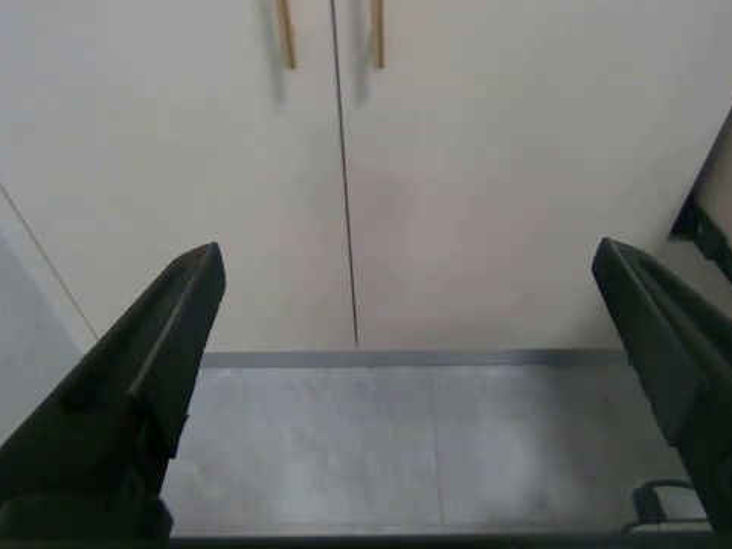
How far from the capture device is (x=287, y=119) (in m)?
0.52

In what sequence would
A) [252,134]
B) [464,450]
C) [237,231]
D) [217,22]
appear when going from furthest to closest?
[464,450] > [237,231] > [252,134] > [217,22]

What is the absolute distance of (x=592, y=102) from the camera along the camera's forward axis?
51.2 centimetres

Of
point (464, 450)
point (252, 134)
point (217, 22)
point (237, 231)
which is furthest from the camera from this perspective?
point (464, 450)

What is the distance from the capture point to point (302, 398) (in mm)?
847

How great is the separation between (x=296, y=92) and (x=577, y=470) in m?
0.67

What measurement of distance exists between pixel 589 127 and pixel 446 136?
156mm

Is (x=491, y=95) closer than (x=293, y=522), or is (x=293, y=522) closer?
(x=491, y=95)

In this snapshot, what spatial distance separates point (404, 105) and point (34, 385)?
626mm

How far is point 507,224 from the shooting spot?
2.043 feet

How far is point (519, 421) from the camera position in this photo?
80.7 cm

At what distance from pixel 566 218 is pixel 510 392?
0.35 meters

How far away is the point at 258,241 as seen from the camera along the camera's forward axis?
2.094 ft

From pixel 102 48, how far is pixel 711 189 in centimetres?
67.4

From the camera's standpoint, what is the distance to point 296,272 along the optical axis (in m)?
0.68

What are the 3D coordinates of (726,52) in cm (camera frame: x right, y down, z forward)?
(35.5, -21.9, 47.8)

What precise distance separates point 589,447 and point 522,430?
105 mm

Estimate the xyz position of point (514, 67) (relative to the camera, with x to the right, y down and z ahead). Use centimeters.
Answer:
(14.7, -20.4, 48.7)

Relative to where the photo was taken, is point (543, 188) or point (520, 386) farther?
point (520, 386)

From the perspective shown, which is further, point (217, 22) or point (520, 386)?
point (520, 386)

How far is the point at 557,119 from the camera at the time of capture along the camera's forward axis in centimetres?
52.4

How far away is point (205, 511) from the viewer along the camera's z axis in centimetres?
72.2

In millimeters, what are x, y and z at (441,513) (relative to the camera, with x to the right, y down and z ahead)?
(109, 346, 709)
